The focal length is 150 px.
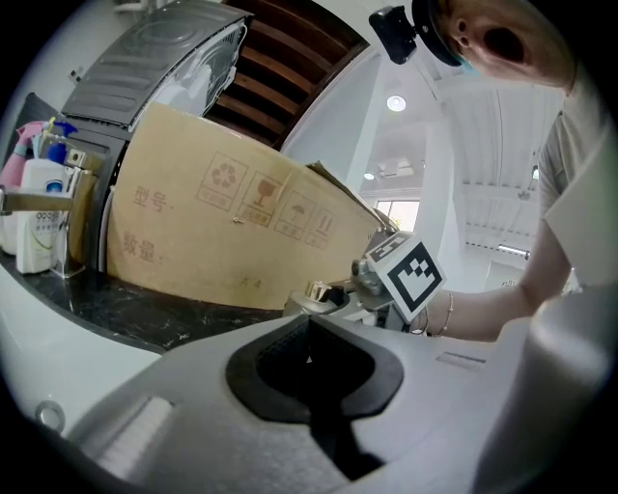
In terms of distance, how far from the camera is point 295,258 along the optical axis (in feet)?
0.874

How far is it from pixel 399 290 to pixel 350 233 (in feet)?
0.666

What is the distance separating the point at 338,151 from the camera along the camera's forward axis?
701 millimetres

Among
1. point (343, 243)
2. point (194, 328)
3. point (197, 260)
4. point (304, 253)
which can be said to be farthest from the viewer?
point (343, 243)

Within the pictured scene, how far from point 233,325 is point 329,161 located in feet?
2.768

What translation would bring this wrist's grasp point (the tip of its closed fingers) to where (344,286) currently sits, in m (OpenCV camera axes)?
(0.044, 0.008, 0.100)

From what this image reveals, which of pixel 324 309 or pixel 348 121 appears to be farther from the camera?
pixel 348 121

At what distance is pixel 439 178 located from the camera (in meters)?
0.943

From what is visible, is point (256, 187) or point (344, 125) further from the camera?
point (344, 125)

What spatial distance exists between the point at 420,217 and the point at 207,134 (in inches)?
55.57

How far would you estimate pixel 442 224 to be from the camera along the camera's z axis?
88.6 centimetres

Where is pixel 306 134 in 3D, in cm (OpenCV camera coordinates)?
(-2.9, -110.3, 125.0)

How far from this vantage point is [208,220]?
182 mm

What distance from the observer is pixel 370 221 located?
0.334 meters

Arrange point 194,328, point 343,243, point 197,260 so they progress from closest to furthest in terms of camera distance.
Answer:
point 194,328 → point 197,260 → point 343,243

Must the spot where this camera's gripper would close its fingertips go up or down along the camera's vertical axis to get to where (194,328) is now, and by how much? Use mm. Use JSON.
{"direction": "down", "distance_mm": 61}

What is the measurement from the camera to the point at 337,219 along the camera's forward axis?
28.1 cm

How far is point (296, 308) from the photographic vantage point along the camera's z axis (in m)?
0.163

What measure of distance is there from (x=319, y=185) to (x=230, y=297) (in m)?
0.253

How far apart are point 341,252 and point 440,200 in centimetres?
122.4

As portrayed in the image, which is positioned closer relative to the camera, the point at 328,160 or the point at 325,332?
the point at 325,332

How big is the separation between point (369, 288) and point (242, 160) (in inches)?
9.07

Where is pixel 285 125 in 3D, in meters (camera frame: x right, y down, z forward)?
(-0.282, -1.394, 1.413)

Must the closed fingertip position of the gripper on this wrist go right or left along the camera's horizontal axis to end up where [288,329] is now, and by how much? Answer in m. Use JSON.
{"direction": "left", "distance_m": 0.021}

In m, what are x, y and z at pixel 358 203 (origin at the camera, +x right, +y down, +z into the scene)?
(0.104, -0.089, 0.293)

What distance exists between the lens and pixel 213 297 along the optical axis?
22.1 centimetres

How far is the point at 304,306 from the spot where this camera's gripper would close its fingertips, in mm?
54
